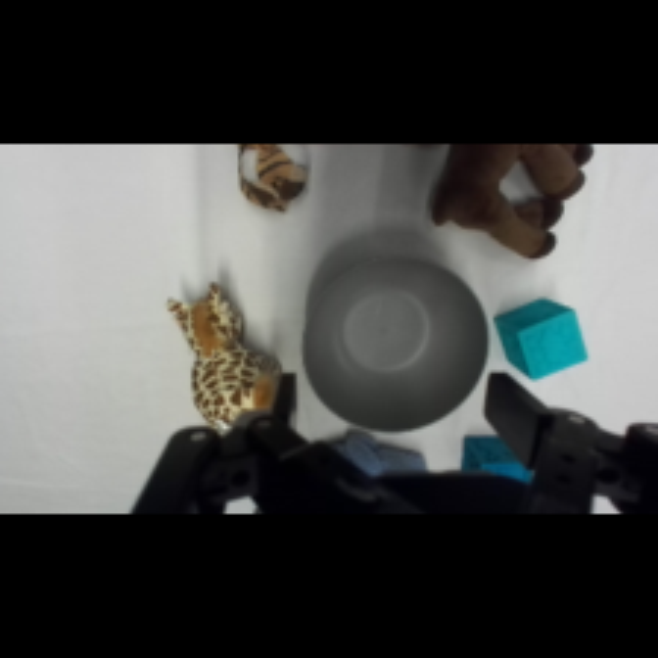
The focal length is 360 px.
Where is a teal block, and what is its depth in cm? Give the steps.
Position in the image: (541, 339)
Edges: (530, 307), (555, 370)
Span in pixels = √((555 − 530)² + (370 − 307)²) = 68 px
Actual span ≈ 6.7 cm
Distance from the camera = focal length × actual span ÷ span in pixels = 360 × 6.7 ÷ 68 = 35.5 cm
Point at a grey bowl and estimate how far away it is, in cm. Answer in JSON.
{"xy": [392, 345], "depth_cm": 39.8}
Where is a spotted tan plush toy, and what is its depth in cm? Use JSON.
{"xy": [230, 380], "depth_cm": 33.8}
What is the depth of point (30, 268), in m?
0.381
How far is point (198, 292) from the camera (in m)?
0.386
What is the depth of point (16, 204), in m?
0.362
